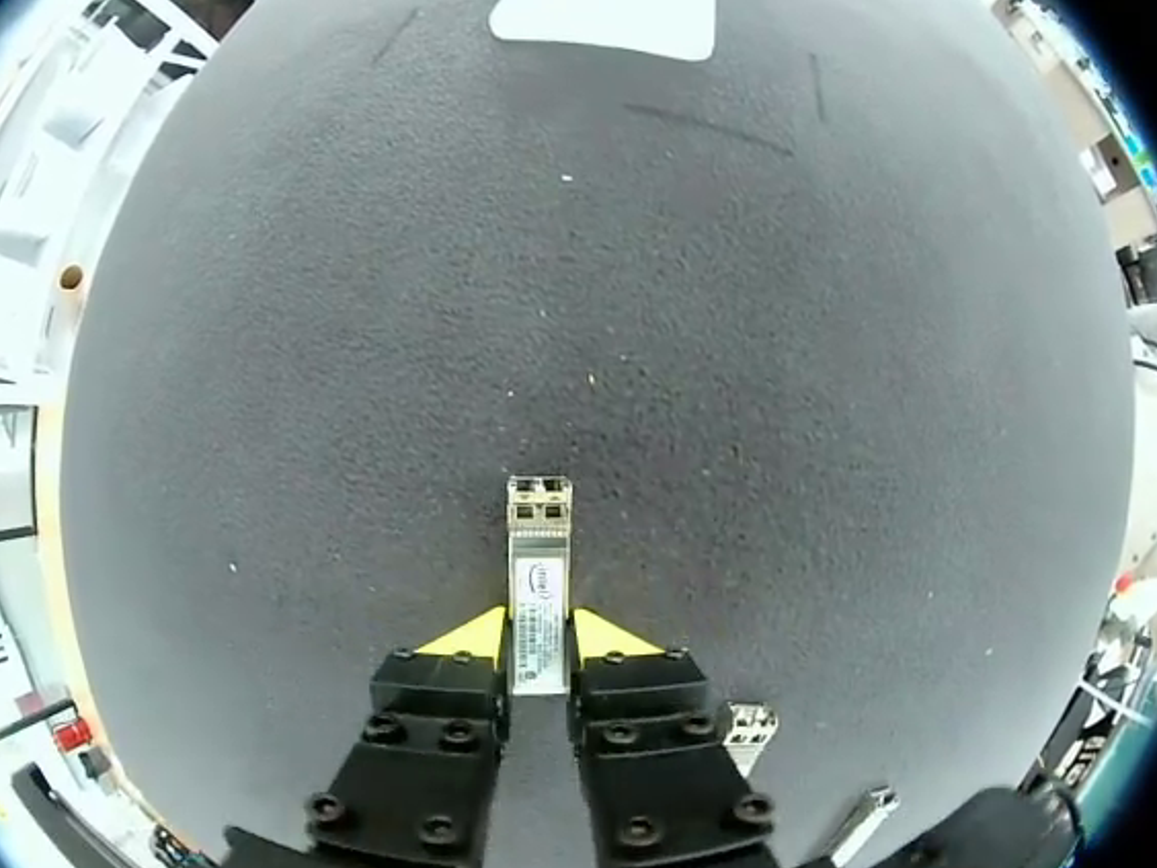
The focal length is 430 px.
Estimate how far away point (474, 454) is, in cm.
10.7
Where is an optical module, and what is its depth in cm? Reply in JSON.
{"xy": [538, 542], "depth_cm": 10.0}
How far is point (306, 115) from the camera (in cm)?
11.4
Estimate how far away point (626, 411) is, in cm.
10.2
